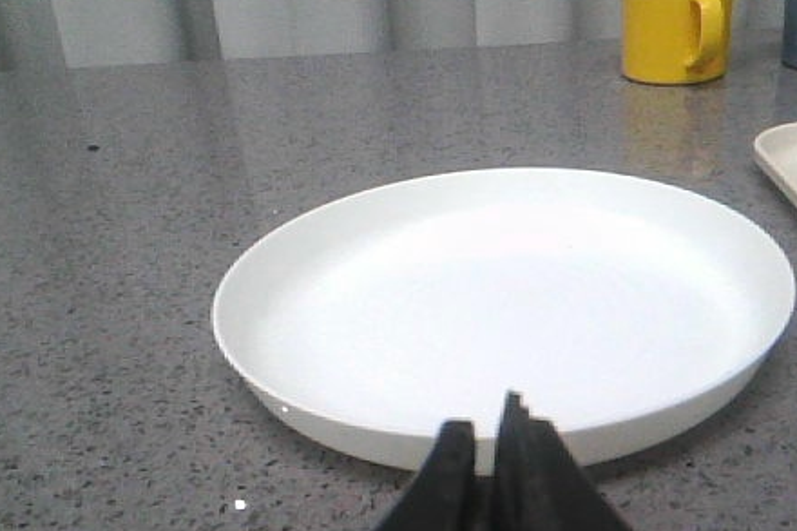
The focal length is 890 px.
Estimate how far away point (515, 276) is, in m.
0.331
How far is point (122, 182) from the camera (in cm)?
44.9
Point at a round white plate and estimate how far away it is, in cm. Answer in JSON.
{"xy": [611, 298], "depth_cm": 31.2}
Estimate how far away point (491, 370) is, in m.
0.271
